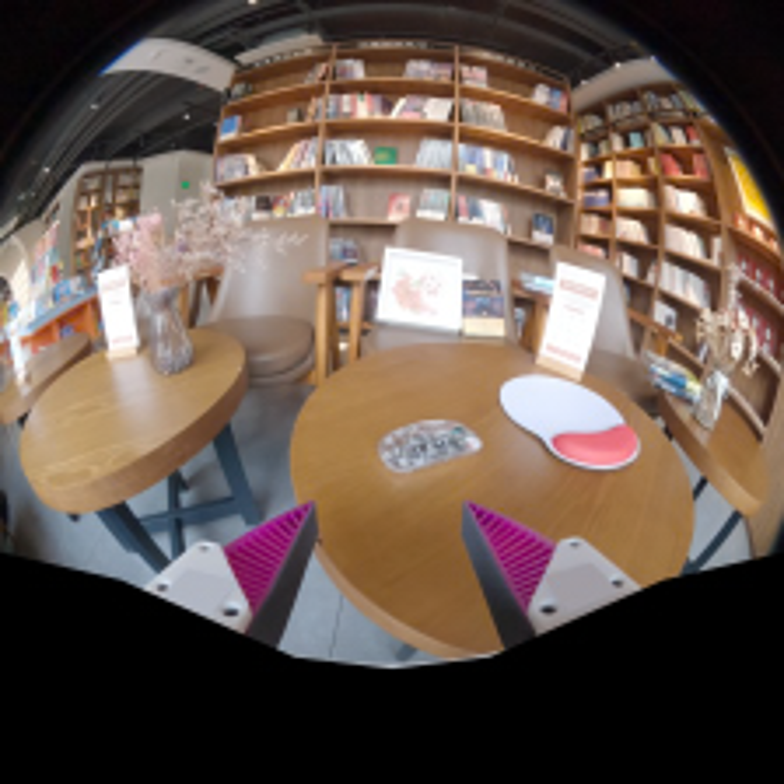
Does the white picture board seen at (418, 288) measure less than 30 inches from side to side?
Yes

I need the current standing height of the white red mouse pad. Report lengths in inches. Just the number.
0.7

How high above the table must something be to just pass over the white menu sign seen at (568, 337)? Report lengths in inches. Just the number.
8.0

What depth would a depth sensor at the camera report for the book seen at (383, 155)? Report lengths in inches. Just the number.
65.6

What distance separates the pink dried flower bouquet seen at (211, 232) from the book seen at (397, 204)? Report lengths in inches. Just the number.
74.8

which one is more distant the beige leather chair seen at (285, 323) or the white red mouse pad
beige leather chair

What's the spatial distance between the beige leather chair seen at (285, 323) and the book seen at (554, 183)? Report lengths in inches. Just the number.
79.9

